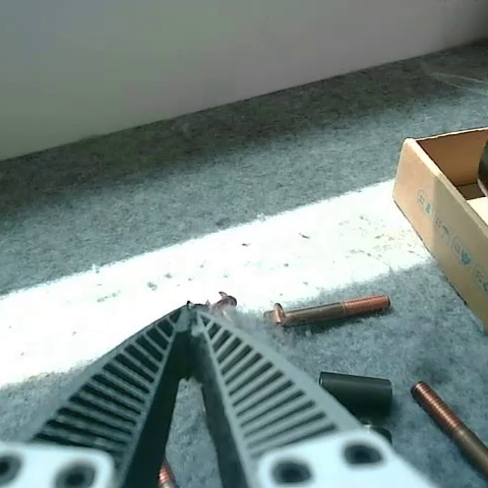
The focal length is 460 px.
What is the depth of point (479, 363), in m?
0.242
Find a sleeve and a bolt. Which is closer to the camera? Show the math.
Sleeve: at (356, 390), depth: about 22.3 cm
Bolt: at (329, 310), depth: about 26.5 cm
Depths: 22.3 < 26.5
Answer: sleeve
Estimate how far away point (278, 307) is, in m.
0.262
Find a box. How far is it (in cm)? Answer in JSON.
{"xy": [463, 255], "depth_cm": 26.2}
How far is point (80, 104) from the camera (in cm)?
43.2
